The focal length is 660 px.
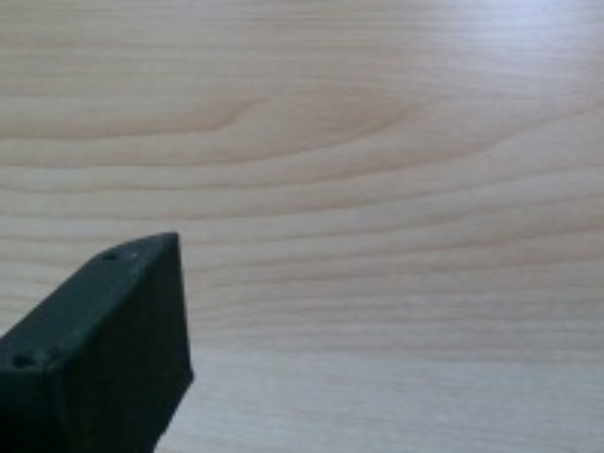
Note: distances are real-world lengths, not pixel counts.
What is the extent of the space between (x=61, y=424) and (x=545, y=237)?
0.131m

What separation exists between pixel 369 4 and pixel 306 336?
0.426 feet

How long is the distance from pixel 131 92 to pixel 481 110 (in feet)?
0.379

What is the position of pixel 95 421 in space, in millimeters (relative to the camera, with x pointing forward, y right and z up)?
(72, -21, -21)

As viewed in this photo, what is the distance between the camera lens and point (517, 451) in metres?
0.136

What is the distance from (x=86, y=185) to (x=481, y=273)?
12.0 centimetres

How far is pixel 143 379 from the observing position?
0.269 ft

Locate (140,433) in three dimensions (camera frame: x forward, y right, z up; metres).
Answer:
(0.082, -0.019, -0.025)

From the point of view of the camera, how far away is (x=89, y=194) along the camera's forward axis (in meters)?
0.203

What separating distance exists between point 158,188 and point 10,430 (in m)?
0.136

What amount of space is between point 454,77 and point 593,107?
0.144 feet

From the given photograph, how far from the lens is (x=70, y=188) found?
20.6 cm

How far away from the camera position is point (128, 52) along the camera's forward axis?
24.0cm

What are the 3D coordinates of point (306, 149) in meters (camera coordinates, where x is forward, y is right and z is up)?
(0.198, 0.002, 0.023)

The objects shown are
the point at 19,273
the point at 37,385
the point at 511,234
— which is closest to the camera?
the point at 37,385

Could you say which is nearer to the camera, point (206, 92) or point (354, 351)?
point (354, 351)

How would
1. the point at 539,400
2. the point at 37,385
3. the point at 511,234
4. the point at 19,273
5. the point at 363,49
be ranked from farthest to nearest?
the point at 363,49
the point at 19,273
the point at 511,234
the point at 539,400
the point at 37,385

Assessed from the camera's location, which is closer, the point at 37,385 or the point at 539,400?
the point at 37,385

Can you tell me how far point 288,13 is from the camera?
0.238 m

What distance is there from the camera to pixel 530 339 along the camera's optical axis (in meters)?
0.150

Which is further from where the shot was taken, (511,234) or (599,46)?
(599,46)

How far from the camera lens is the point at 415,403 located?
5.78 inches

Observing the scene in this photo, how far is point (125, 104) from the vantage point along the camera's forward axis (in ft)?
0.735
